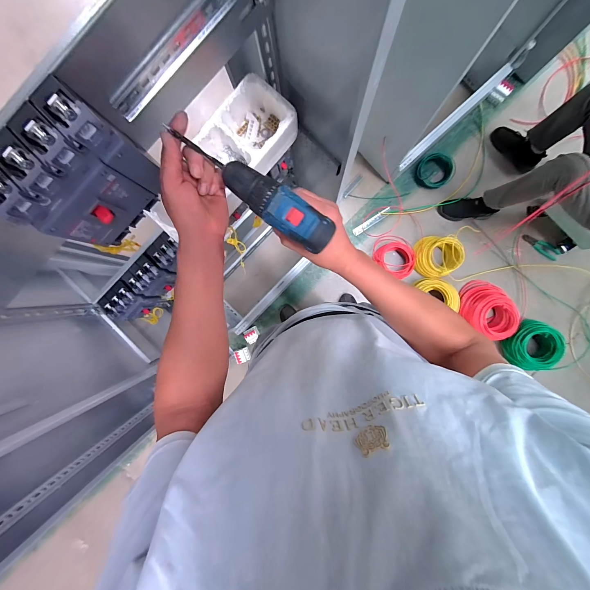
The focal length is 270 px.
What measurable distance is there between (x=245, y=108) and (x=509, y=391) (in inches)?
25.47

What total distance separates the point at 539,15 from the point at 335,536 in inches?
68.35

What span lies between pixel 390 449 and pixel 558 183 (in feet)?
4.30

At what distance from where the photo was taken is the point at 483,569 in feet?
0.49

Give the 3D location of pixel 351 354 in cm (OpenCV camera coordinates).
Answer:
(7.1, 7.4, 34.1)

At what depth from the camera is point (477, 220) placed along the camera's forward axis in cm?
140.0

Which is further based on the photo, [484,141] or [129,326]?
[484,141]

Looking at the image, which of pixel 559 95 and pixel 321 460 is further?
pixel 559 95

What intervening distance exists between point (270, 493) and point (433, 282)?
55.64 inches

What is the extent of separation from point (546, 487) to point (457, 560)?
9.6cm

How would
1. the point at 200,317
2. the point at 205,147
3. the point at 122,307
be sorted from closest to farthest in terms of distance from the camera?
the point at 200,317, the point at 205,147, the point at 122,307

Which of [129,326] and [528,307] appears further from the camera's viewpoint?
[528,307]

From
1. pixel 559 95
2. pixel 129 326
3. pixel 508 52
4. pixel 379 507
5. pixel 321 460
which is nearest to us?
pixel 379 507

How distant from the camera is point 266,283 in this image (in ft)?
5.02

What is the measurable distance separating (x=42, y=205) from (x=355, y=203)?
132.9cm

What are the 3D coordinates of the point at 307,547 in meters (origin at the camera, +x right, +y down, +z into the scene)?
(0.008, 0.155, 0.166)

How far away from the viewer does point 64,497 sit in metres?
0.44

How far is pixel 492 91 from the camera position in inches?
53.53

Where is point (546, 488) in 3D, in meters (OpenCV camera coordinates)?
(0.176, 0.136, 0.190)

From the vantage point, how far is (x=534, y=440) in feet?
0.73

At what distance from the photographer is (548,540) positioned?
0.16m

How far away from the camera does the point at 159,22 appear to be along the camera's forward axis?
1.011ft

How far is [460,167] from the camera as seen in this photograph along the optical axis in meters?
1.40
